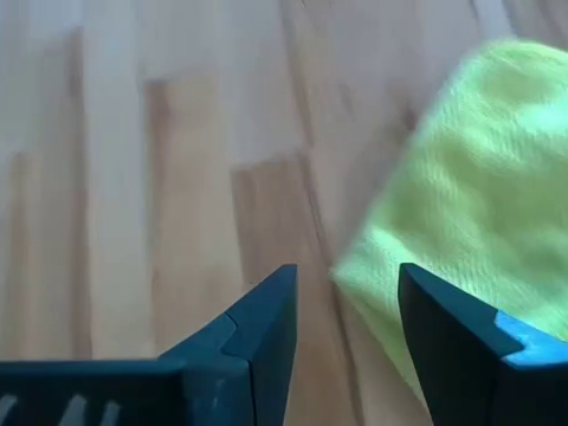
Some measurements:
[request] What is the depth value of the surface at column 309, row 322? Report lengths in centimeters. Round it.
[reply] roughly 16 centimeters
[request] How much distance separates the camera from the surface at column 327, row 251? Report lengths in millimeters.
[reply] roughly 159 millimeters
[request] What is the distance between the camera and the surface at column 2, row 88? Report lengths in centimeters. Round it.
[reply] roughly 26 centimeters
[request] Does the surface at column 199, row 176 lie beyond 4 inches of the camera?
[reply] yes
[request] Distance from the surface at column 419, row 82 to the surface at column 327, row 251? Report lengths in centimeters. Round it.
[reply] roughly 8 centimeters
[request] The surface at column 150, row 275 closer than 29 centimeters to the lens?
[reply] yes
